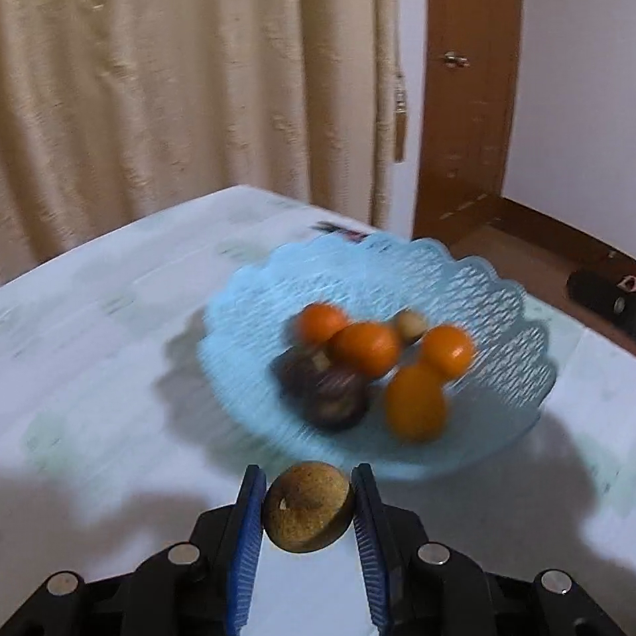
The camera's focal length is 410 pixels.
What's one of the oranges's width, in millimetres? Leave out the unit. 35
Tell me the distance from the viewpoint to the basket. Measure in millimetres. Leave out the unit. 257
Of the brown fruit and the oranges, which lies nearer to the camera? brown fruit
